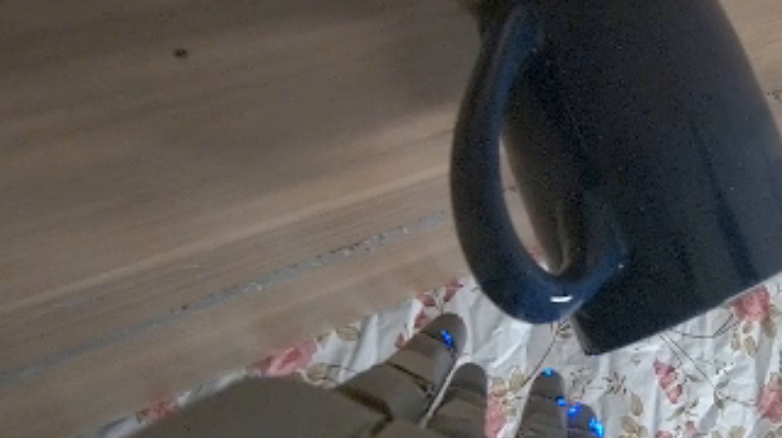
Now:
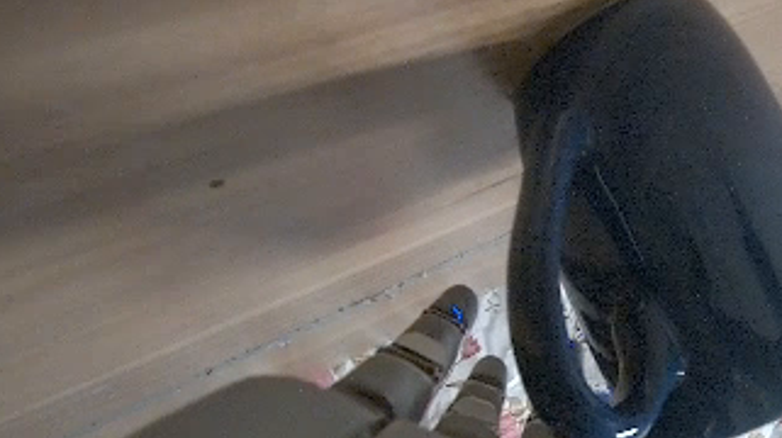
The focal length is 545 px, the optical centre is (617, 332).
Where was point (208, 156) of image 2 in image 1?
[168, 16]
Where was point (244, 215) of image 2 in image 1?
[210, 102]
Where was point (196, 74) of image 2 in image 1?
out of view
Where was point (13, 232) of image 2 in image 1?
out of view
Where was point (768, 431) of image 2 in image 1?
[750, 424]
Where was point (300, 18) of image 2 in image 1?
out of view
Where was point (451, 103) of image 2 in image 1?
[416, 5]
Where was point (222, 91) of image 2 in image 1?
out of view
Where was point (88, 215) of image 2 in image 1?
[49, 63]
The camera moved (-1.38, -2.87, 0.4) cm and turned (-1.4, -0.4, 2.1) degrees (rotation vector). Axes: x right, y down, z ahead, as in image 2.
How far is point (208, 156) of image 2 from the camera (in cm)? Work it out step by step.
In image 1: (168, 16)
Lens distortion: small, but non-square pixels can throw off triangulation
Depth: about 11.4 cm
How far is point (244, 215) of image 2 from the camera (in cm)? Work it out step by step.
In image 1: (210, 102)
Lens distortion: small, but non-square pixels can throw off triangulation
Depth: about 14.5 cm
